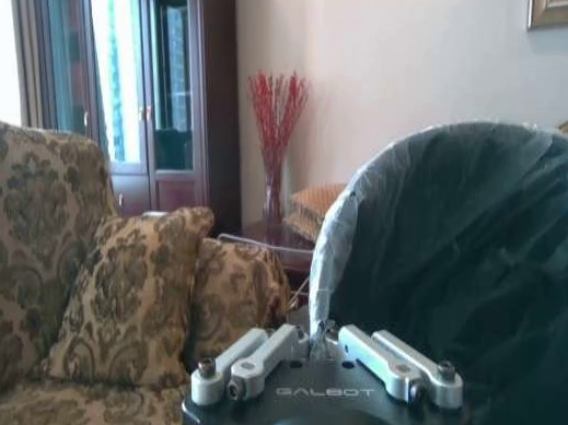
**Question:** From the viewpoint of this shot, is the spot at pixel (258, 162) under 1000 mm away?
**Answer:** nope

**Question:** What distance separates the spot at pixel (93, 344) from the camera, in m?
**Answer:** 0.975

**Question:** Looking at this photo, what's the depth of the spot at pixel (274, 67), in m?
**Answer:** 2.492

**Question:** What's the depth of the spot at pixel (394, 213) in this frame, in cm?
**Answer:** 22.2

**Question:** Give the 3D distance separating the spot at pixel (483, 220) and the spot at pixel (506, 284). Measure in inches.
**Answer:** 1.4

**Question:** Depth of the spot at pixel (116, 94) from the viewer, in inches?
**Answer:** 101.4

